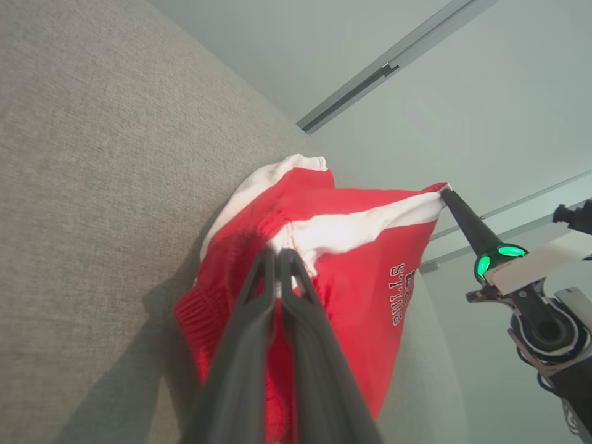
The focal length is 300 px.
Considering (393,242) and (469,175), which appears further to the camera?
(469,175)

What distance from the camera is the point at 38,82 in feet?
0.444

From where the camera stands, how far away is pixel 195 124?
219mm

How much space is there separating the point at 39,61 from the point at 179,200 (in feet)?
0.309

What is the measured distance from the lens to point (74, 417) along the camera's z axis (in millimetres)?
96

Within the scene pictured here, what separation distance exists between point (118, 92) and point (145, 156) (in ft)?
0.145

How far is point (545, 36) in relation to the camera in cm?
67.9

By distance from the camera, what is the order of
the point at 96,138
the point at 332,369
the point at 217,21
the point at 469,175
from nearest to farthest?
the point at 332,369, the point at 96,138, the point at 217,21, the point at 469,175

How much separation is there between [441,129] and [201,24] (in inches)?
26.67

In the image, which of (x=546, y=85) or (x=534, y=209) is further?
(x=534, y=209)

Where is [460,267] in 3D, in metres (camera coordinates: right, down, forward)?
(0.680, 0.188, 1.274)

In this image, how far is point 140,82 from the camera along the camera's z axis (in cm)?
19.4

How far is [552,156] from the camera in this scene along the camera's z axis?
107.6 centimetres

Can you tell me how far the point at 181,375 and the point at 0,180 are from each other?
0.107 metres

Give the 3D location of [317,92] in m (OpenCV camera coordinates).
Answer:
(0.049, -0.301, 0.725)

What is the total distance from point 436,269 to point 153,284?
1369mm

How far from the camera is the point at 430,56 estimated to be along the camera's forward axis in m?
0.692

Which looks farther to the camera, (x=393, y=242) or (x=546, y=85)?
(x=546, y=85)

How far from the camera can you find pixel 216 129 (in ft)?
0.787

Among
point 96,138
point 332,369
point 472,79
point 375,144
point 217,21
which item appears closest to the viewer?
point 332,369

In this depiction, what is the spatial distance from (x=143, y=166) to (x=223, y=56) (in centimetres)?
53.8

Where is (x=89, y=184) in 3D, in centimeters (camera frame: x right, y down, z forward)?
(-9.4, -1.7, 13.4)

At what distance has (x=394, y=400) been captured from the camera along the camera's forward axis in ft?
0.951
